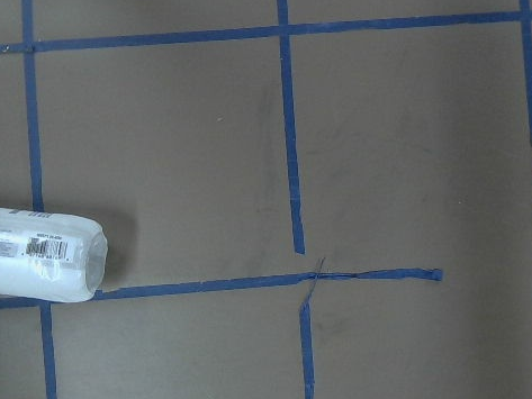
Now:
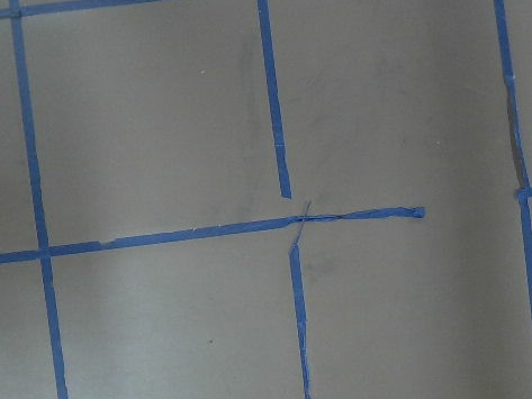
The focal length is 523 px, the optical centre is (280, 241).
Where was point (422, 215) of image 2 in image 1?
[439, 277]
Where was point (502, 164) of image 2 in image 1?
[524, 229]
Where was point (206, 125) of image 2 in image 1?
[220, 174]
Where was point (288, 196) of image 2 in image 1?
[301, 251]
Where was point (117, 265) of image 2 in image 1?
[120, 316]
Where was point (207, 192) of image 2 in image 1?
[218, 244]
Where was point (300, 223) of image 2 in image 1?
[313, 280]
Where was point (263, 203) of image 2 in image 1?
[276, 259]
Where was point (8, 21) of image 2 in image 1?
[20, 56]
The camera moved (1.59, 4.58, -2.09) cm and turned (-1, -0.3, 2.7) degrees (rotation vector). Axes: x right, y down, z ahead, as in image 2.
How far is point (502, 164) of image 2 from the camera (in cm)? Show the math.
Match in image 1: (524, 229)
Lens distortion: small
With the camera's turn undone = (524, 229) rotated by (1, 0.3, -2.7) degrees = (526, 208)
Parallax in y = 208 - 164 = 44 px
Pixels from centre = 208 - 241 = -33 px
Depth = (focal length × move down - pixels from centre × move ahead) / parallax = (523 × 4.58 - (-33) × (-2.09)) / 44 = (2395.34 - 68.97) / 44 = 2326.37 / 44 = 52.9 cm
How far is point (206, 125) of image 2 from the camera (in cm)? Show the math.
Match in image 1: (220, 174)
Lens distortion: small
With the camera's turn undone = (220, 174) rotated by (1, 0.3, -2.7) degrees = (219, 168)
Parallax in y = 168 - 125 = 43 px
Pixels from centre = 168 - 241 = -73 px
Depth = (focal length × move down - pixels from centre × move ahead) / parallax = (523 × 4.58 - (-73) × (-2.09)) / 43 = (2395.34 - 152.57) / 43 = 2242.77 / 43 = 52.2 cm
